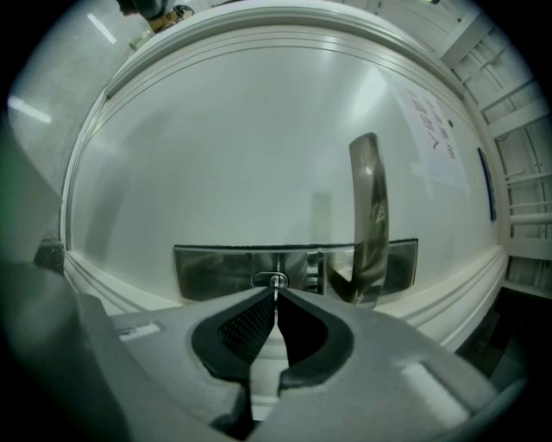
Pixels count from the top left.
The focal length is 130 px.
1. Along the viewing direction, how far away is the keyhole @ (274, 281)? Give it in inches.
The depth is 5.4 inches.
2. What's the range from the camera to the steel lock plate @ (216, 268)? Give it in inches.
It's 5.3 inches away.
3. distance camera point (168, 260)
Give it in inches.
About 5.6 inches from the camera.
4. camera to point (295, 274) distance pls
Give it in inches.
5.1 inches or so.
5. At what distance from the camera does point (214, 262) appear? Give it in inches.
It's 5.4 inches away.
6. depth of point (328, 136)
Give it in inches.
Approximately 5.6 inches.
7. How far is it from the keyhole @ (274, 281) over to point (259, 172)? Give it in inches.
My estimate is 4.9 inches.
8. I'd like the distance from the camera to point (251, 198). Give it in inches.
Point (251, 198) sits about 5.6 inches away.
